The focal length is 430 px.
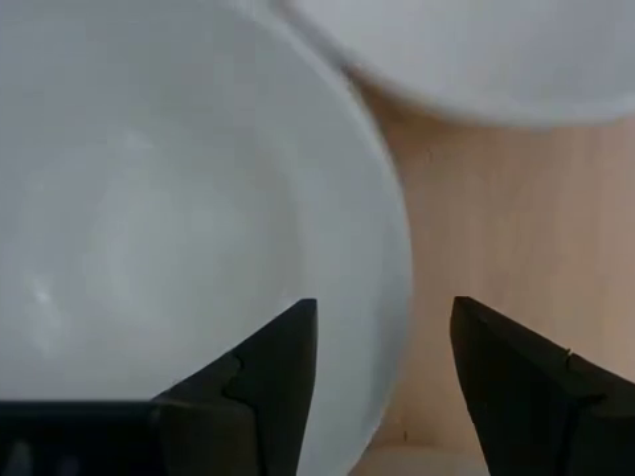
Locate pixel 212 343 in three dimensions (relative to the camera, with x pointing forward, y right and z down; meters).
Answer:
(0.164, -0.039, 0.040)

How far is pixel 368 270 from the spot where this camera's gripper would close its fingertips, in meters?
0.01

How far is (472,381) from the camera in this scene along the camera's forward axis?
85 mm

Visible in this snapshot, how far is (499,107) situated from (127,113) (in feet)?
0.39

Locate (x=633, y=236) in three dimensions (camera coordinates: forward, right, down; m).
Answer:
(0.169, 0.131, -0.001)

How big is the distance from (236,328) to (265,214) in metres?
0.04

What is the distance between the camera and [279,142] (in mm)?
135

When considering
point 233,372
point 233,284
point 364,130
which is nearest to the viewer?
point 233,372

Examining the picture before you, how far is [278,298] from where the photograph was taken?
0.16m

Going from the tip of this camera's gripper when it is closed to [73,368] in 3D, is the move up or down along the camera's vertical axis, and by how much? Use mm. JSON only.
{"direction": "down", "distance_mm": 29}

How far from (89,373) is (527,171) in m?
0.19

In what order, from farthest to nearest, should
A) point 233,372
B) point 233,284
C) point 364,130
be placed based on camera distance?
1. point 233,284
2. point 364,130
3. point 233,372

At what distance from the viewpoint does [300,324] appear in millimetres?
87

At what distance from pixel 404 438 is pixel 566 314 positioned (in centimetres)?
8.7

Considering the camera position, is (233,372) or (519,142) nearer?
(233,372)

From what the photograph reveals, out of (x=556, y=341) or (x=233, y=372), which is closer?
(x=233, y=372)

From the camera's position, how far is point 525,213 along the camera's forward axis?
0.17m

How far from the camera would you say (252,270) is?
161mm

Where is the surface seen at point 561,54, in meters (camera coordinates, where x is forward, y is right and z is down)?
(0.141, 0.083, -0.063)

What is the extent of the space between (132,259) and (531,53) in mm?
164

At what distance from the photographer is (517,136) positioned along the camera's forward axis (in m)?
0.17

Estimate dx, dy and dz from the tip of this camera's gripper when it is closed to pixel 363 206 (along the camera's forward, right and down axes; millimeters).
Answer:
(8, -4, -29)

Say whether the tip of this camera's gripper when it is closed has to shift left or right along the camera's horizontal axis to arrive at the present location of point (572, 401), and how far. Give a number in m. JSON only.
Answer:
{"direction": "right", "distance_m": 0.018}

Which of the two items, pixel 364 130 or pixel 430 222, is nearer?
pixel 364 130

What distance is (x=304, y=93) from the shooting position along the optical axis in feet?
0.37

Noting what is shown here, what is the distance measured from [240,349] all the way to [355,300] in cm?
5.1

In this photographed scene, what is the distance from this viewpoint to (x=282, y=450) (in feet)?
0.24
